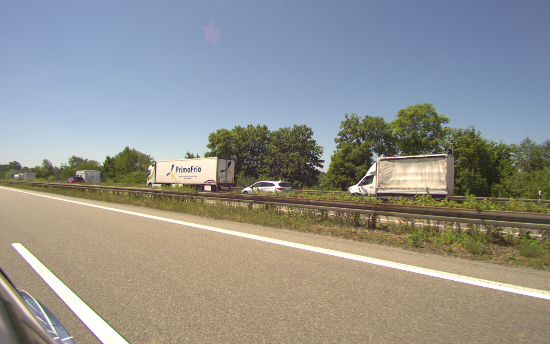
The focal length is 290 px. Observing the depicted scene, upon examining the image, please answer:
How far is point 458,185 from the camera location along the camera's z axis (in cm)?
1709

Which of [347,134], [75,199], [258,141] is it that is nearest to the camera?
[75,199]

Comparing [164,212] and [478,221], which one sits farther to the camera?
[164,212]

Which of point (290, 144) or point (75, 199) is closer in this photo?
point (75, 199)

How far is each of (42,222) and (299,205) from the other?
329 inches

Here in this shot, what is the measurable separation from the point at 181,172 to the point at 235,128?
1683 centimetres

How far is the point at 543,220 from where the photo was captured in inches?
211

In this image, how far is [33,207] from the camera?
14026 mm

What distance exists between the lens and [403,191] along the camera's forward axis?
19.2 metres

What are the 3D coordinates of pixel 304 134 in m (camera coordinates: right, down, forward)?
(4.67, -4.96, 39.83)

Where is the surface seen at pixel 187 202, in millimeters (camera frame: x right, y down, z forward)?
(-3891, 1415, 13385)

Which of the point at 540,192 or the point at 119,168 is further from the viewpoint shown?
the point at 119,168

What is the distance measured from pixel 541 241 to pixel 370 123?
2768cm

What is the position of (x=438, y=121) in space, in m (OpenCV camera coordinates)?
(17.16, -4.94, 29.12)

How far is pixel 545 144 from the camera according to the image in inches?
1047

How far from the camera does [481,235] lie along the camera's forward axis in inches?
237

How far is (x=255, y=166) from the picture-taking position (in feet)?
146

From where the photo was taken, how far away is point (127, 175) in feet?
253

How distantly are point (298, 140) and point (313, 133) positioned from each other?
237cm

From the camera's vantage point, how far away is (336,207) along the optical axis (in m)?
8.08

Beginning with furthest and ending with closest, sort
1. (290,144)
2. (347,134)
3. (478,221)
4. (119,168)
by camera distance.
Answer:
(119,168)
(290,144)
(347,134)
(478,221)

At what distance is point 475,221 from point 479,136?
23.6 m

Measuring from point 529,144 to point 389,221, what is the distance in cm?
2602
